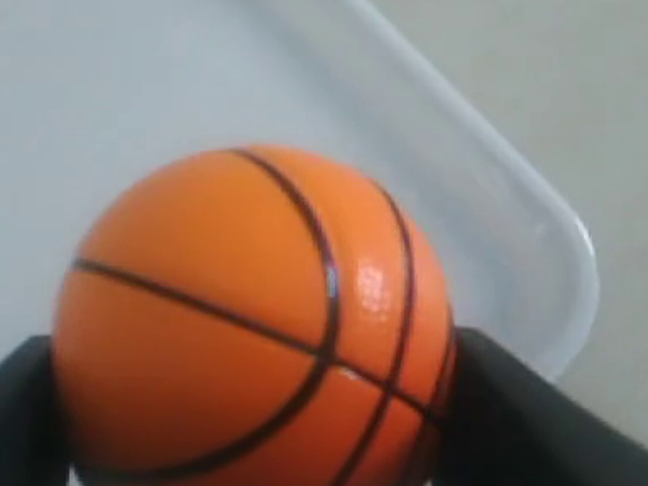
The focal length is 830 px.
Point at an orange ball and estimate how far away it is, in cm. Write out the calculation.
Position in the image: (256, 322)
Endpoints: (56, 362), (452, 362)
Size in the image = 452 - 56 = 396 px
True size ~ 5.2 cm
Distance = focal length * true size / size in the image = 830 * 5.2 / 396 = 10.9 cm
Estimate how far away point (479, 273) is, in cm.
22.2
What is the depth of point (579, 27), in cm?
23.7
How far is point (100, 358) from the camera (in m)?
0.105
